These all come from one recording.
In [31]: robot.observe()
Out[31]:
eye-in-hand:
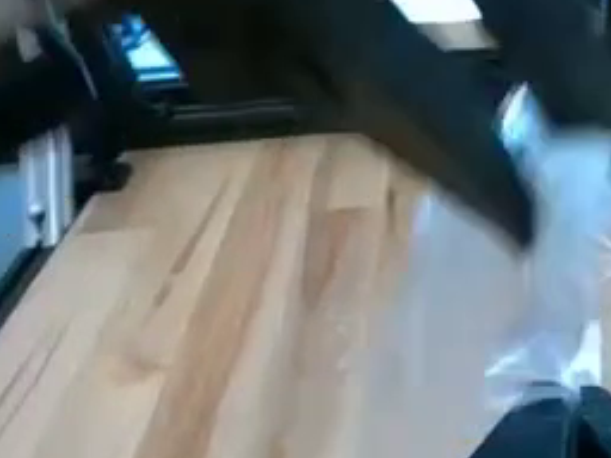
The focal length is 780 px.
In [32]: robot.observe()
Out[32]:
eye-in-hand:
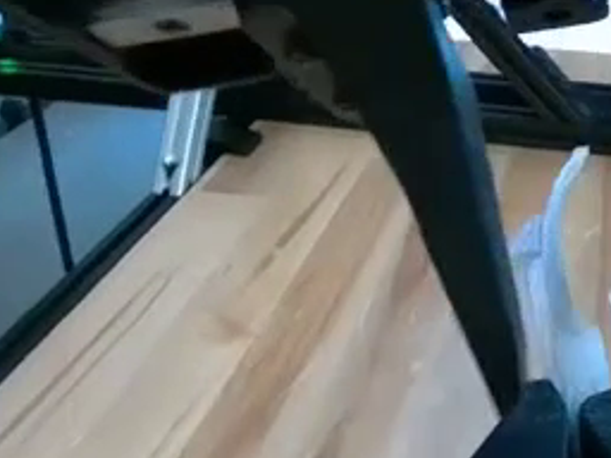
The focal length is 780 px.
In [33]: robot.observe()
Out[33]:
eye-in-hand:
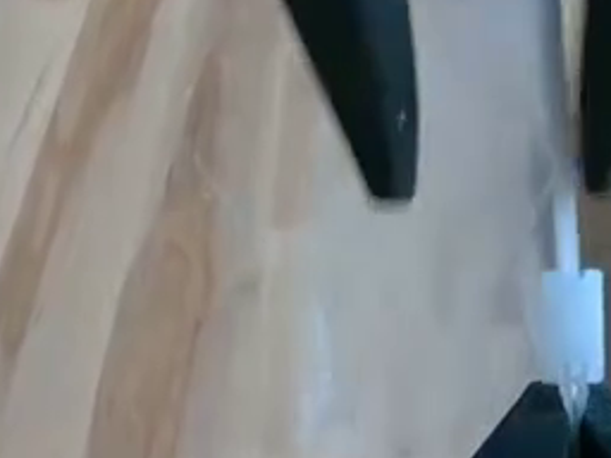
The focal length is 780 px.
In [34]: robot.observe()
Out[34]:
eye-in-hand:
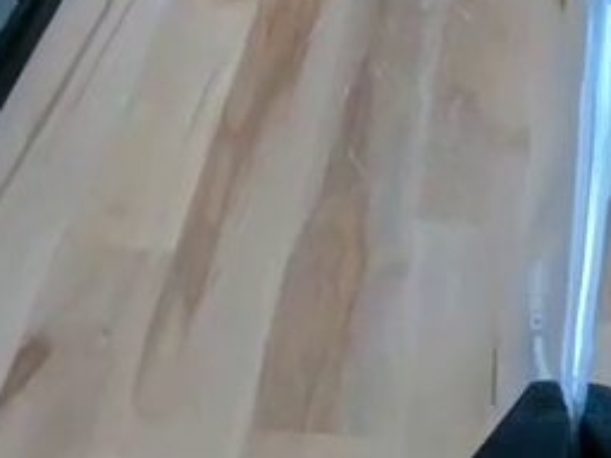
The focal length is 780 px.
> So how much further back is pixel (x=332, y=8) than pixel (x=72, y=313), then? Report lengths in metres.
around 0.078 m
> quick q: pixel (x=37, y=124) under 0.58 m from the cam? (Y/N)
Y
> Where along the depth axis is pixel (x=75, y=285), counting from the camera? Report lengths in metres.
around 0.311 m
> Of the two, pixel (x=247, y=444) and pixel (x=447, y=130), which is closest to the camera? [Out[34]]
pixel (x=247, y=444)
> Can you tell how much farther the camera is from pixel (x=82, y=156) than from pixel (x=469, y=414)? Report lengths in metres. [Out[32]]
around 1.815 m
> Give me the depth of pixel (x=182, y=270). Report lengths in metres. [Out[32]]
around 0.432 m
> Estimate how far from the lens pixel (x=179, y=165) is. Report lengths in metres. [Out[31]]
around 0.530 m
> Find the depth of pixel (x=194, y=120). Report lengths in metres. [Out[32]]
around 0.513 m
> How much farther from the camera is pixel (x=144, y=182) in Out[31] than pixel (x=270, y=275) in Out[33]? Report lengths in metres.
0.255 m
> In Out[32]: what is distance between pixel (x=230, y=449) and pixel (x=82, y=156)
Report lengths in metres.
around 1.898 m
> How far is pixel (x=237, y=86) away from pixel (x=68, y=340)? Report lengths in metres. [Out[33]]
around 0.116 m
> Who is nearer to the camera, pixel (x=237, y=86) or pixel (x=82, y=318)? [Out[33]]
pixel (x=82, y=318)
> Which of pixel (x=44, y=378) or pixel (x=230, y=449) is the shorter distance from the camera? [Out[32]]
pixel (x=230, y=449)
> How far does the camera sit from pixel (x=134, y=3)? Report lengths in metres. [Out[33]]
around 0.361 m
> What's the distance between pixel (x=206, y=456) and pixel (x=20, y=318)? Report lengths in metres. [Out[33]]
around 0.083 m
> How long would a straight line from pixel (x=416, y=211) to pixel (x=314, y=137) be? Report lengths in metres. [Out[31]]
around 0.120 m
